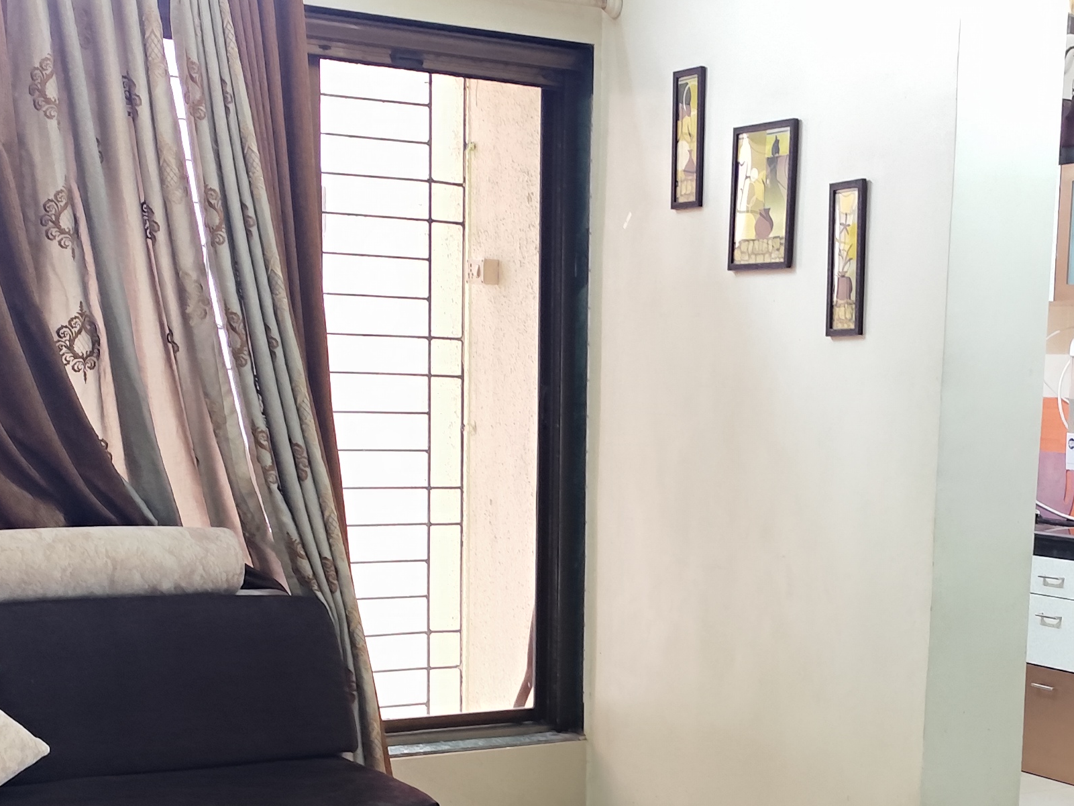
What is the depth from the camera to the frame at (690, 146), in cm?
445.7
